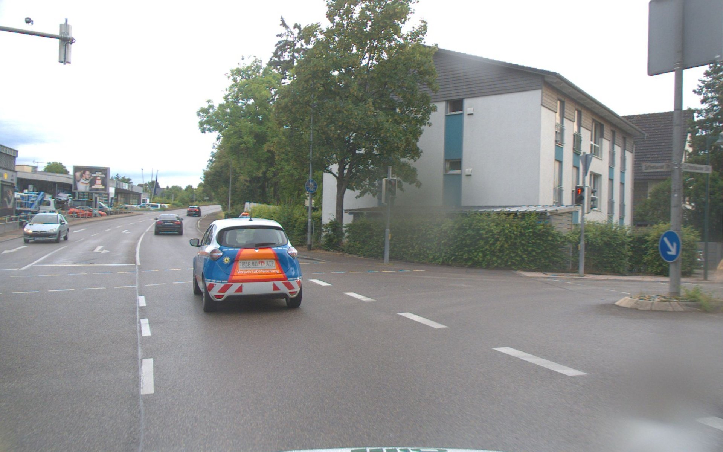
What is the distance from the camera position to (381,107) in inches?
1190

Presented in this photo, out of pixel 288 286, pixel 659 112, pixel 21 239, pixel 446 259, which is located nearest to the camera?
pixel 288 286

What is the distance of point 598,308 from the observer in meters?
11.3

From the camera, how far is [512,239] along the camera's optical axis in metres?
22.8

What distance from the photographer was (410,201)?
31.9m

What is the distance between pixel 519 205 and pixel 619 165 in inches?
543

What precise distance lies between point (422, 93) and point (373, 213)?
7549mm

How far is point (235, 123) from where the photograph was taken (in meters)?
54.6

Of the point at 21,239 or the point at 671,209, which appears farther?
the point at 671,209

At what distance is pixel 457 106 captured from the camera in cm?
3323

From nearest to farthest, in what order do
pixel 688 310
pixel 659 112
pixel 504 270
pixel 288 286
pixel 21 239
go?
pixel 288 286 < pixel 688 310 < pixel 504 270 < pixel 21 239 < pixel 659 112

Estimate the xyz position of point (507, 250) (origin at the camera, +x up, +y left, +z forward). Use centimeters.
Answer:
(-100, -524, 2279)

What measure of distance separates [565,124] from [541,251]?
1017cm

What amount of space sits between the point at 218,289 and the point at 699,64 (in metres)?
9.92

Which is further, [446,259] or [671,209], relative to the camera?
[671,209]

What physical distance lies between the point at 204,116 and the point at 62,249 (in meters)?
29.9

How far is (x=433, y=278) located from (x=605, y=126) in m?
19.8

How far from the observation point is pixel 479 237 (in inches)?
904

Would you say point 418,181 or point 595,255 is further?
point 418,181

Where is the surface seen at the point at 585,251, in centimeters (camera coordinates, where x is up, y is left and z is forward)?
(-96, -762, 2121)

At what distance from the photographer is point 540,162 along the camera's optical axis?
1095 inches

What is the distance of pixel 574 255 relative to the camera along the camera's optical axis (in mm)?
22925

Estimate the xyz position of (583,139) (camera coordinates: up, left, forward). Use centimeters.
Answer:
(424, -1161, 3266)
